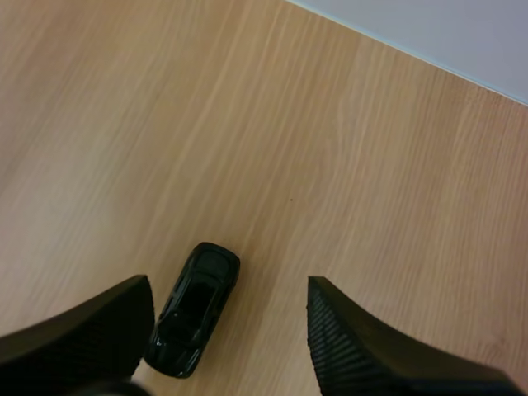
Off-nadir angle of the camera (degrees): 12
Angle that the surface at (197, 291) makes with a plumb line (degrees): 89
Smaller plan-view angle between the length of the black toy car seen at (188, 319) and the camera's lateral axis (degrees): 64
